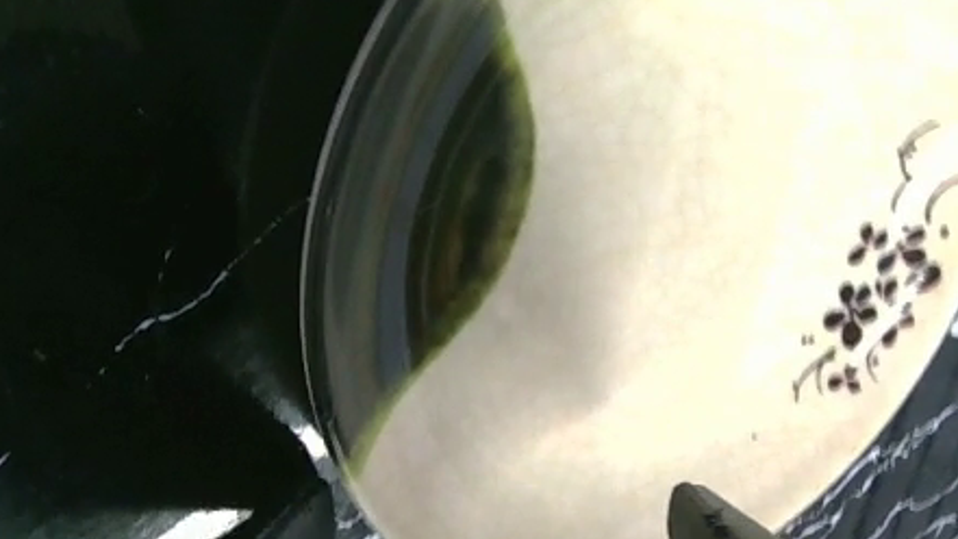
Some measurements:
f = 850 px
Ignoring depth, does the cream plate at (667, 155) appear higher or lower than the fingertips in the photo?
In the photo, the cream plate at (667, 155) appears higher than the fingertips.

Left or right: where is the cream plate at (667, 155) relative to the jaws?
Hmm, right.

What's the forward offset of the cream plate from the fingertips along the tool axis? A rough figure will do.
That'd be 5 centimetres.

